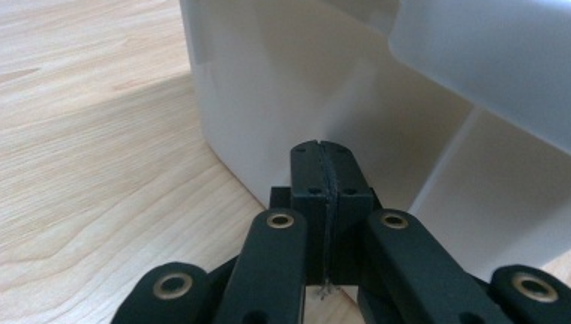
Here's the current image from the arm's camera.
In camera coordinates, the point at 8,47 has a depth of 25.8 cm.
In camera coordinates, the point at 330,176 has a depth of 8.7 cm.
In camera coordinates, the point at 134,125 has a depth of 21.0 cm.
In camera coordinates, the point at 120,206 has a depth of 16.8 cm.
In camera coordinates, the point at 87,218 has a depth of 16.2 cm.
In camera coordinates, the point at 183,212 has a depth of 16.9 cm.
